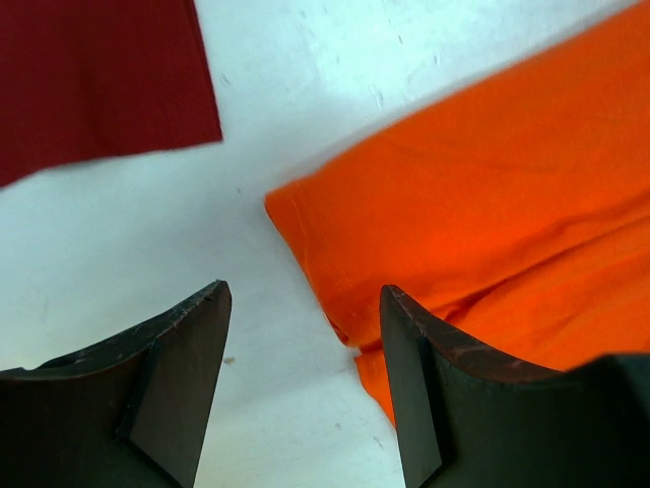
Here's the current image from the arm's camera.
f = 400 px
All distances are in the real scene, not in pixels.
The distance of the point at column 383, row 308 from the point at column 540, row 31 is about 146 mm.
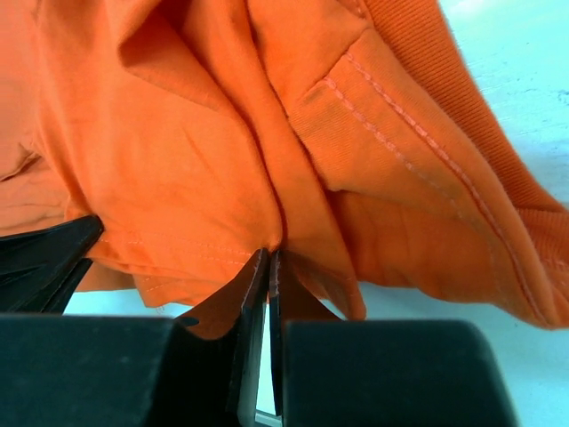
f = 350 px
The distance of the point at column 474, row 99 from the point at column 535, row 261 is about 46 mm.
